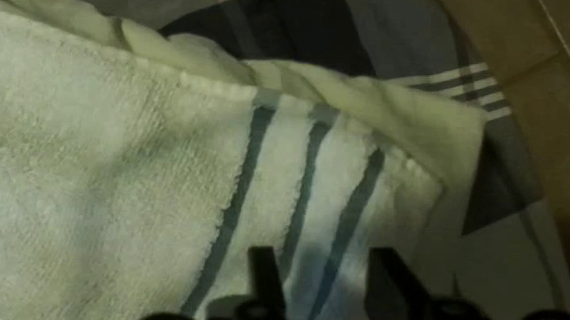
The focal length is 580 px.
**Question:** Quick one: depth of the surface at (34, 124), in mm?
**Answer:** 222 mm

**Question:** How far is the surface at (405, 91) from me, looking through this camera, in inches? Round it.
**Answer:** 11 in

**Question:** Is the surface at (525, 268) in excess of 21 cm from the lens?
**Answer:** yes

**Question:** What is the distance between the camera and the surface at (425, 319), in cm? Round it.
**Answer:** 13 cm

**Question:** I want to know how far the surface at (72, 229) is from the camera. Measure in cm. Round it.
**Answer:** 21 cm

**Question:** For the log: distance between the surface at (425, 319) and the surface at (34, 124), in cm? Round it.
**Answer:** 17 cm

